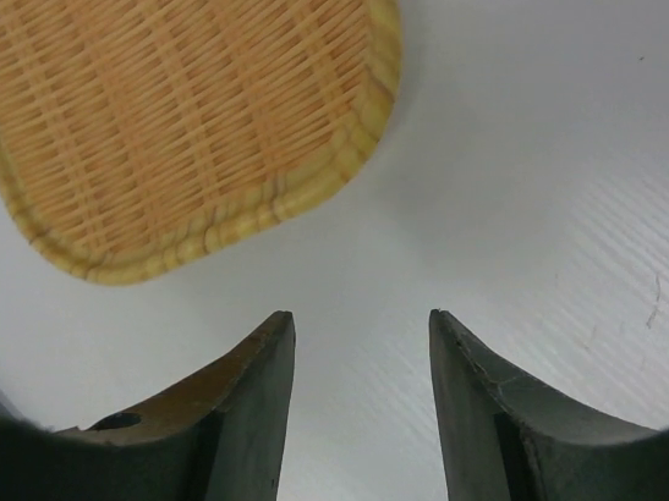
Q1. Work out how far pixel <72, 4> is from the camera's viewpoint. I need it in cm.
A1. Approximately 23.8 centimetres.

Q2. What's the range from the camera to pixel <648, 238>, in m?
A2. The depth is 0.176 metres.

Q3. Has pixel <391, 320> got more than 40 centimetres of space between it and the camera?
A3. no

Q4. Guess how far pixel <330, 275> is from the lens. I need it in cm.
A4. About 22.3 centimetres.

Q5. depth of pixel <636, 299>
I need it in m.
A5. Looks like 0.180 metres.

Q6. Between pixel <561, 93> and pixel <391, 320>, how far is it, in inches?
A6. That's roughly 4.2 inches.

